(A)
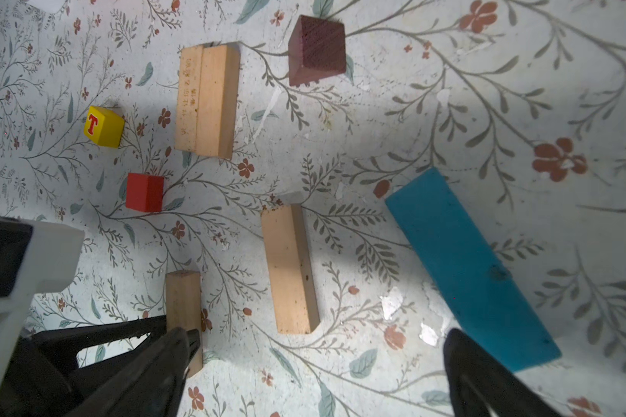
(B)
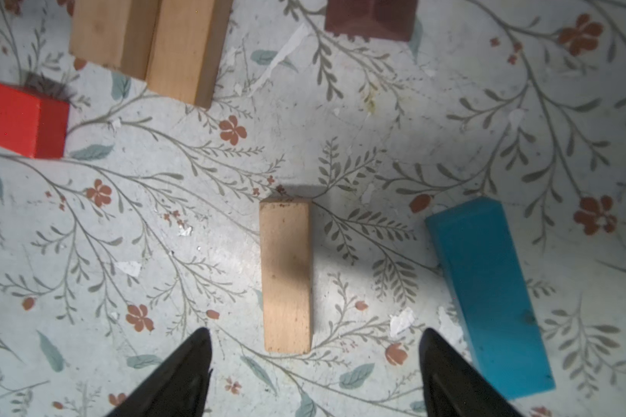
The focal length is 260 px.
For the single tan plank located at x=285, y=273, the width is 2.6 centimetres.
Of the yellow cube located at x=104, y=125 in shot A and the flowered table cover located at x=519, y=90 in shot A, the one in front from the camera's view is the flowered table cover.
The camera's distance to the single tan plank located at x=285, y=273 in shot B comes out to 12.8 centimetres.
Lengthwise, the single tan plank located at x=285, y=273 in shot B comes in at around 7.7 centimetres.
